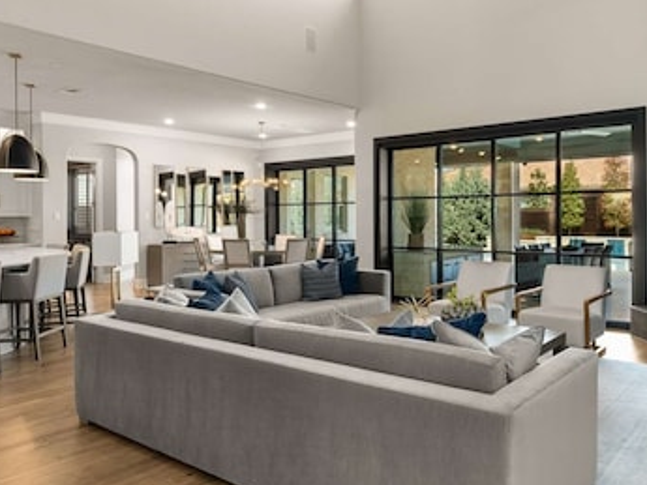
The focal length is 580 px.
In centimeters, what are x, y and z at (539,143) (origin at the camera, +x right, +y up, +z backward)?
(257, 118, -655)

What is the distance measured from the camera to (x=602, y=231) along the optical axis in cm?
605

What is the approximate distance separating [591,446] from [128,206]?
10.1m

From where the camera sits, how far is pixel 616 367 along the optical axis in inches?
176

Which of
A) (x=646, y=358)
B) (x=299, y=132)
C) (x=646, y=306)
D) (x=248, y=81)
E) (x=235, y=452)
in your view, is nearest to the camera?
(x=235, y=452)

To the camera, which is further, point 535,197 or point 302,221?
point 302,221

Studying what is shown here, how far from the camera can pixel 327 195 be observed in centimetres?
1163

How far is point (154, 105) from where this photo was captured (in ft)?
27.7

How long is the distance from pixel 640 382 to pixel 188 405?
3.21 m

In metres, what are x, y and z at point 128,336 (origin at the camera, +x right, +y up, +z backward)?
(-1.05, -0.51, -3.33)

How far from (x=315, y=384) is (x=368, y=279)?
418 centimetres

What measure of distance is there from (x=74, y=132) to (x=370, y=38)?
5.01 metres

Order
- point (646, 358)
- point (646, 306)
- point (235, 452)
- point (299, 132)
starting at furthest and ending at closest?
point (299, 132) > point (646, 306) > point (646, 358) > point (235, 452)

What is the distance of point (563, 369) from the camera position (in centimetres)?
222

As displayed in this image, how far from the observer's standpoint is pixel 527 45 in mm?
6513

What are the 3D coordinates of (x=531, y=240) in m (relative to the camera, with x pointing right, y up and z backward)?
(2.52, 0.03, -6.69)

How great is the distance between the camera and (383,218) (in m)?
8.31

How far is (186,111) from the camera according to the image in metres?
8.92

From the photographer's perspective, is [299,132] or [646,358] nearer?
[646,358]

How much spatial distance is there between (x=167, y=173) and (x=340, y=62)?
4.84 m

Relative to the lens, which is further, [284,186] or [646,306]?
[284,186]

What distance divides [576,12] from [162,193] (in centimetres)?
798

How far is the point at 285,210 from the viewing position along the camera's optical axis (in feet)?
41.0
